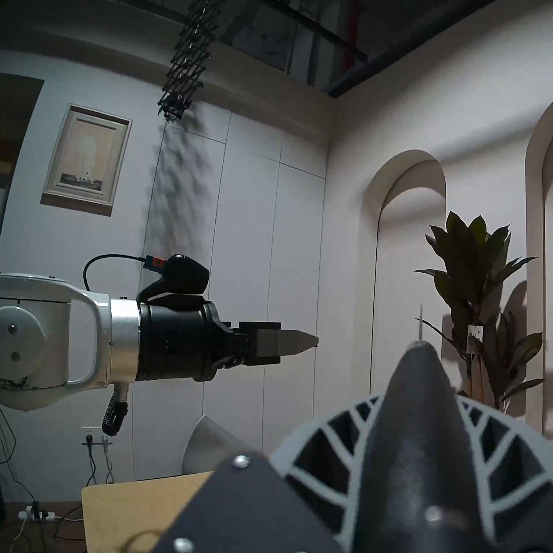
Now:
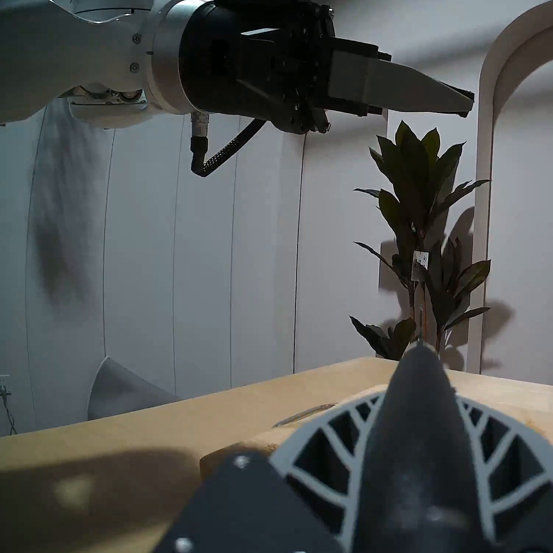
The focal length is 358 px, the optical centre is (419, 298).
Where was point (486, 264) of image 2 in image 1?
[538, 336]
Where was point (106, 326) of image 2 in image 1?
[205, 389]
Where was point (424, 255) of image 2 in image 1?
[478, 329]
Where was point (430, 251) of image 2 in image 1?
[485, 325]
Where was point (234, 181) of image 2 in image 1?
[319, 262]
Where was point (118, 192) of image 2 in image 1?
[219, 275]
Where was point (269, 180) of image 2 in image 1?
[348, 260]
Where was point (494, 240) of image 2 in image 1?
[551, 312]
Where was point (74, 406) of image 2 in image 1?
[170, 458]
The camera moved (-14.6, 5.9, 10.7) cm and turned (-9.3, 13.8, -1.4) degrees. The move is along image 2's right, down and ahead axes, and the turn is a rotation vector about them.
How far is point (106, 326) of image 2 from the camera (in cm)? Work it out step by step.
Same point in image 1: (205, 389)
Lens distortion: too large to triangulate
Estimated depth: about 169.5 cm
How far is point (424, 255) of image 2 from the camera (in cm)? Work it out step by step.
Same point in image 1: (478, 329)
Lens distortion: small
With the camera's turn undone = (478, 329) rotated by (9.3, -13.8, 1.4) degrees = (391, 271)
Shift in x = 391 - 424 = -33 px
Pixels from centre = 391 - 419 = -28 px
Depth = (focal length * move right - pixels from centre * move ahead) / shift = (358 * (-14.6) - (-28) * 10.7) / (-33) = (-5226.8 - (-299.6)) / (-33) = -4927.2 / (-33) = 149.3 cm
